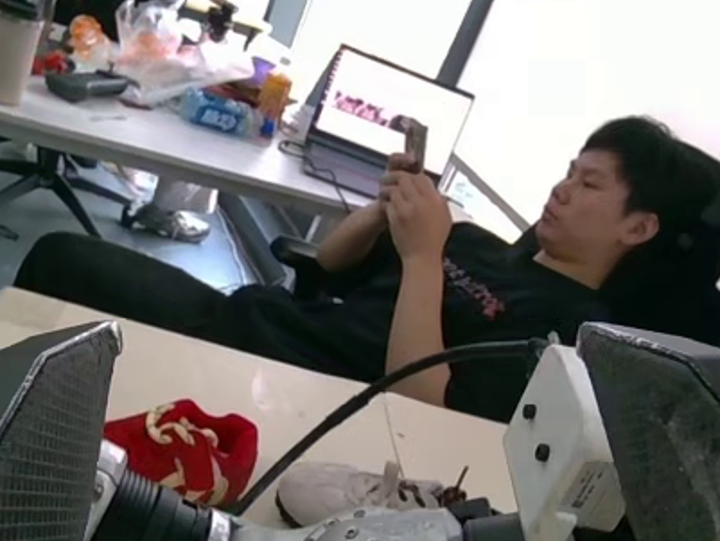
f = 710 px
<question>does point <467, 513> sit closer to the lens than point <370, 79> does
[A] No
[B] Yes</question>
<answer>B</answer>
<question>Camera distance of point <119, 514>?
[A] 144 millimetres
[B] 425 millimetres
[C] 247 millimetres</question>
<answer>C</answer>
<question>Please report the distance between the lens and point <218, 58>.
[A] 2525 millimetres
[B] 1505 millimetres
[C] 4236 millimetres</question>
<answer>B</answer>
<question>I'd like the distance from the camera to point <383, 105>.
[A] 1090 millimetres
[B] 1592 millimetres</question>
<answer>B</answer>
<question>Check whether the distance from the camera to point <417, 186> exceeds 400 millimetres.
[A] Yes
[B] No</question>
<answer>A</answer>
